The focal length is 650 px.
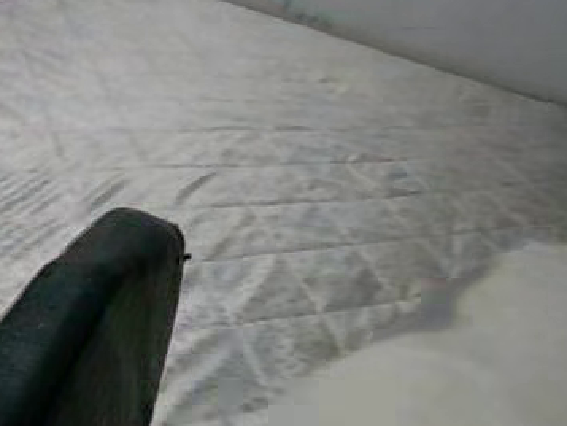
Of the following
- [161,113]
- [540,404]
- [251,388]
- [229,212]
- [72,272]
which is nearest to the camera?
[72,272]

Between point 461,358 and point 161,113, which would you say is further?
point 161,113

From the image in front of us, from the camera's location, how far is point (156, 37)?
1.193 m

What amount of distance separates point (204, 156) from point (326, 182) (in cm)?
16.5

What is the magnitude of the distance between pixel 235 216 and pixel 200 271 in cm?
11.2

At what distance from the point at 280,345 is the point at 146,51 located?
696mm

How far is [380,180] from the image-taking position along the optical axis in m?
0.898

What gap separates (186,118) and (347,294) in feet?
1.317

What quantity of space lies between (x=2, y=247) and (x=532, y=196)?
0.707 metres

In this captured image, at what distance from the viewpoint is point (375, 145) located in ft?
3.232

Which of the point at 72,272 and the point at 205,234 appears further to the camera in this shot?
the point at 205,234

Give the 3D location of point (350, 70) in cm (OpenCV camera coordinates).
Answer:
(12.9, -27.2, 123.1)

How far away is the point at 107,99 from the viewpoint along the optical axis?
954 mm

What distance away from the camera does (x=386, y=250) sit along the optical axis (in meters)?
0.763

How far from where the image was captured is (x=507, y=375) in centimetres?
38.8

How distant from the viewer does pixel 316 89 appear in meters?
1.128

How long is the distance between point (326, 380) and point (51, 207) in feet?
1.384

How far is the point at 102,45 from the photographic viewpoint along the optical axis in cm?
111.2

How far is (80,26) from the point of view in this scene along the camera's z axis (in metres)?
1.169

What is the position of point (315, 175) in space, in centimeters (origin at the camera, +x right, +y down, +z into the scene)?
(4.4, -5.0, 87.8)

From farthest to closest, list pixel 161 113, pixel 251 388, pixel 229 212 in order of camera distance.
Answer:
pixel 161 113, pixel 229 212, pixel 251 388

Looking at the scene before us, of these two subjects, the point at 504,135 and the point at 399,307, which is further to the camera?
the point at 504,135

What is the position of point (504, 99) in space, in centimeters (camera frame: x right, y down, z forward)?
(44.2, -22.7, 125.7)
